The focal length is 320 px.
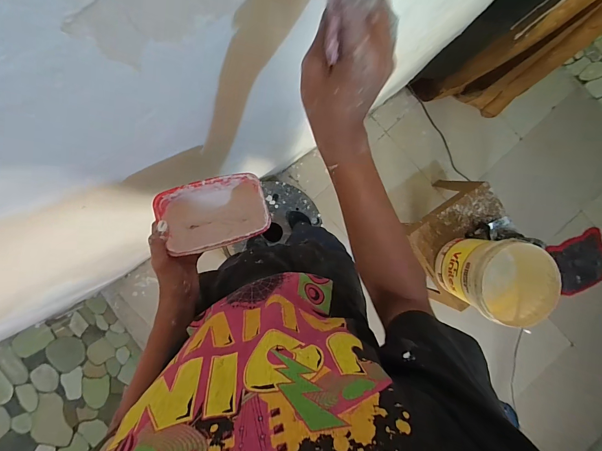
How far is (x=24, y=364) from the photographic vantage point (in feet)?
4.054

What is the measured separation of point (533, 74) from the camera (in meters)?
1.408

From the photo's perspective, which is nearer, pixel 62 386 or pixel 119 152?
pixel 119 152

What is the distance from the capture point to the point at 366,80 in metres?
0.266

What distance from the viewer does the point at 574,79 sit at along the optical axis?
174.9cm

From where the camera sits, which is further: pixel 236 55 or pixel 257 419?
pixel 236 55

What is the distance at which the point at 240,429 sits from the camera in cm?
23.3

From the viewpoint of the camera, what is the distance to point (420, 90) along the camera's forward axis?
186.6cm

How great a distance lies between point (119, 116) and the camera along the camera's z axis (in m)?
0.342

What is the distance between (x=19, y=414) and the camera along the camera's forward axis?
3.692 ft

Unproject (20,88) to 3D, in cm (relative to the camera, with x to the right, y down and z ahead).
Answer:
(-20.5, -10.0, 23.0)

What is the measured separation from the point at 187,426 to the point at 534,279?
1.382 m

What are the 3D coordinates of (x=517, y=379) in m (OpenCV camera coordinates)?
(1.452, 1.023, 2.146)

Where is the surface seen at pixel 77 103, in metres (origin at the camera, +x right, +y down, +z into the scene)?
(-0.200, -0.110, 0.282)

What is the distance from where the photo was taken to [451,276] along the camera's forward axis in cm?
137.4

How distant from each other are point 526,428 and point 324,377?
104.65 inches

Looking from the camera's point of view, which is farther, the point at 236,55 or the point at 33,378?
the point at 33,378

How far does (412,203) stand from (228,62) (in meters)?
1.733

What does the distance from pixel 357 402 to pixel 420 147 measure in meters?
1.919

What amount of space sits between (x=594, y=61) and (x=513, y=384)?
6.604 feet

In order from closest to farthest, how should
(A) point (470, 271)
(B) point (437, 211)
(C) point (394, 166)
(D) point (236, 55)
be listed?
(D) point (236, 55) → (A) point (470, 271) → (B) point (437, 211) → (C) point (394, 166)

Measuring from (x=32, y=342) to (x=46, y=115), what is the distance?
149.0 cm

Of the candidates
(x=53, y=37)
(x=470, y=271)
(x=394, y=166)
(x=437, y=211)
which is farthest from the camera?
(x=394, y=166)
